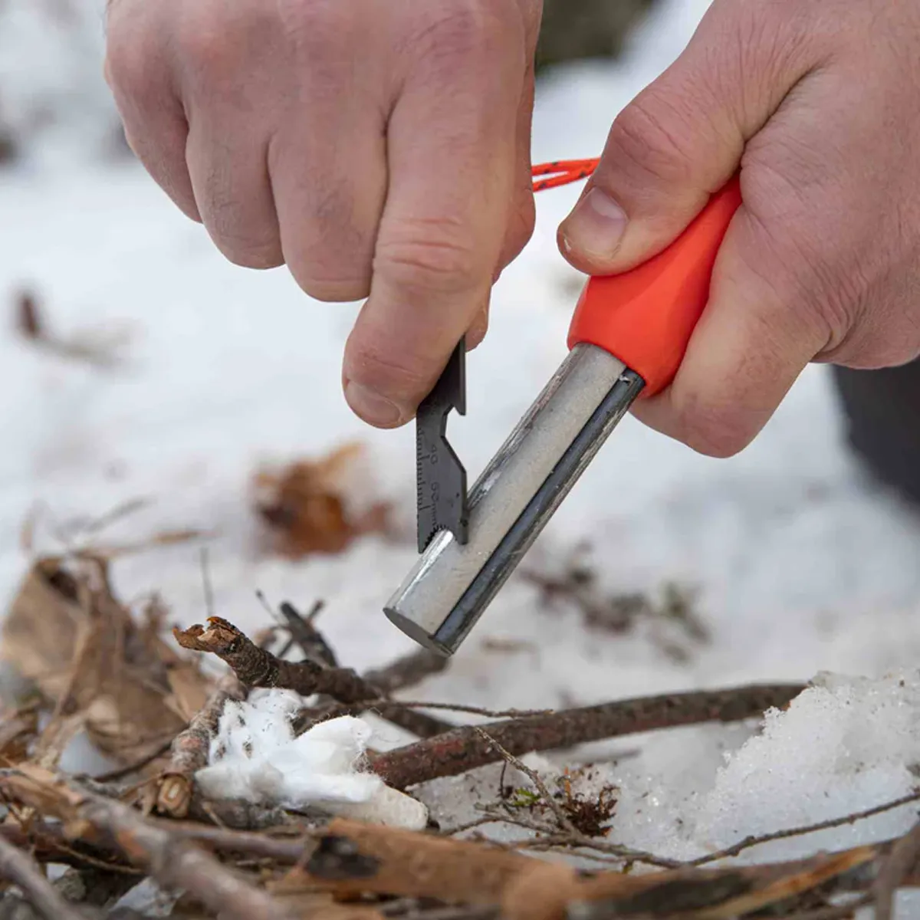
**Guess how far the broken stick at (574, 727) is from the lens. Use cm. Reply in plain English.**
Along the camera's viewing axis, the broken stick at (574, 727) is 33 cm out.

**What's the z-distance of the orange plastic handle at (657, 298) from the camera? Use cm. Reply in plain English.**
The orange plastic handle at (657, 298) appears at a camera distance of 32 cm.

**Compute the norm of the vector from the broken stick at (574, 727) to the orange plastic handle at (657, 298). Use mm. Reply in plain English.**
distance from the broken stick at (574, 727) to the orange plastic handle at (657, 298) is roughly 98 mm

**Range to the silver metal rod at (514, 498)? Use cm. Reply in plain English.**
The silver metal rod at (514, 498) has a depth from the camera of 31 cm.

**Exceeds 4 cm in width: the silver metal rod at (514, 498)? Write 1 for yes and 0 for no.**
0

